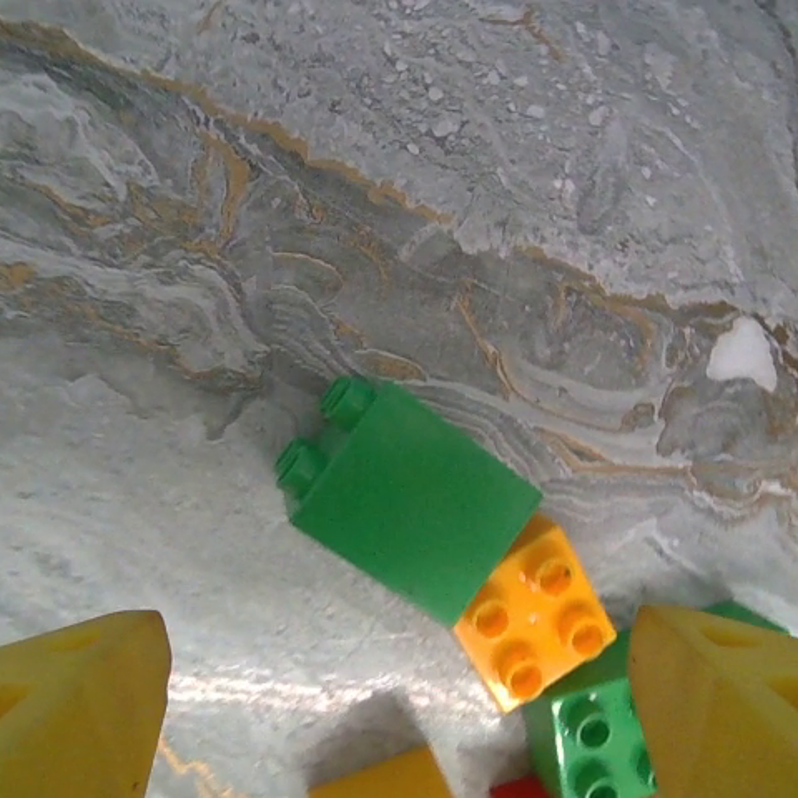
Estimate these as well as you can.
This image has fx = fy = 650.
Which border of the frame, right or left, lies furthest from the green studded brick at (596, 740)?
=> left
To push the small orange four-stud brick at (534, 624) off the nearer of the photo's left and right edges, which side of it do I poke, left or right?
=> left
